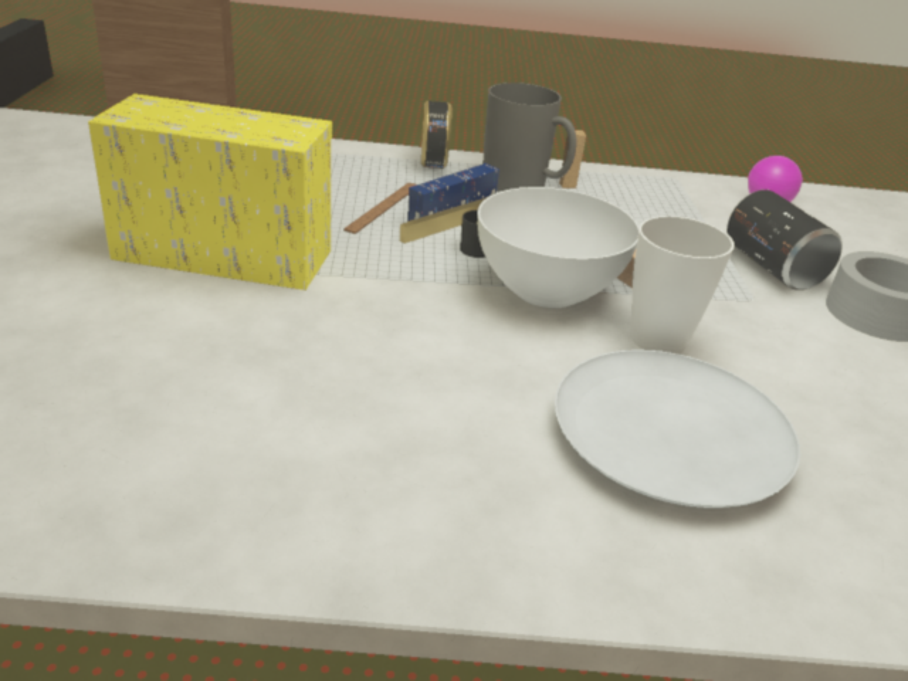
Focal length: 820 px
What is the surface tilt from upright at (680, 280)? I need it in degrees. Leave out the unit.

5

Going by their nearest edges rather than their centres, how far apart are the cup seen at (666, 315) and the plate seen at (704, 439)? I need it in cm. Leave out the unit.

1.9

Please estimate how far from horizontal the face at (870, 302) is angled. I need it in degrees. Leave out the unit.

90

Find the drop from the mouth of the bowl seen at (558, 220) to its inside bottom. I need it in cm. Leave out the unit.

7.1

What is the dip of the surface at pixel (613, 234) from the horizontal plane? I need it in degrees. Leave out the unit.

71

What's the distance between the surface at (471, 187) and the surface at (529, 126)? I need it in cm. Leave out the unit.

11.1

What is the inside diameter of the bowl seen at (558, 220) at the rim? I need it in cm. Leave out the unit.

15.5

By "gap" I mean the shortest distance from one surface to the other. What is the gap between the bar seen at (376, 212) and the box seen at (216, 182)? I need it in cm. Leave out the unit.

4.9

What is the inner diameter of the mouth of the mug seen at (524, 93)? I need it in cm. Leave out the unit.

8.7

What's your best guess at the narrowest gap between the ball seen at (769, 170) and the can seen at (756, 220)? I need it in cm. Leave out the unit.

9.2

